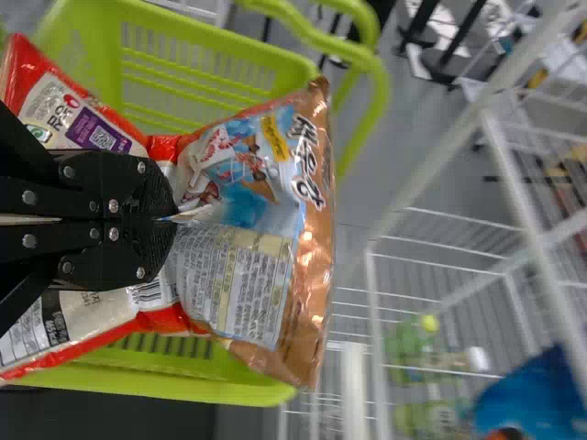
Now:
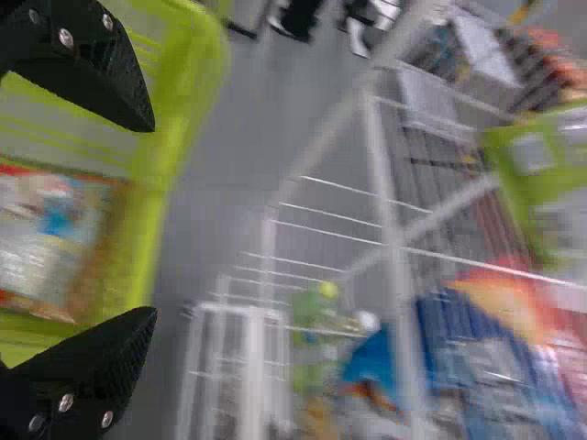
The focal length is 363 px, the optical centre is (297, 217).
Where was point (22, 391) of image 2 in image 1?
on the gripper
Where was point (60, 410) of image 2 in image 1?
on the gripper
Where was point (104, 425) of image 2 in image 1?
on the gripper
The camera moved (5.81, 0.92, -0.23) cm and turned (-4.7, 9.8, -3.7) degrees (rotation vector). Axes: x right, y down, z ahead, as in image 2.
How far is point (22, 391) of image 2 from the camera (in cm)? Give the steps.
Match in image 1: it moves with the camera, so can't triangulate
Depth by eye ≈ 8.1 cm
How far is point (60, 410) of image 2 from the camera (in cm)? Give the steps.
Match in image 1: it moves with the camera, so can't triangulate
Depth by eye ≈ 8.9 cm
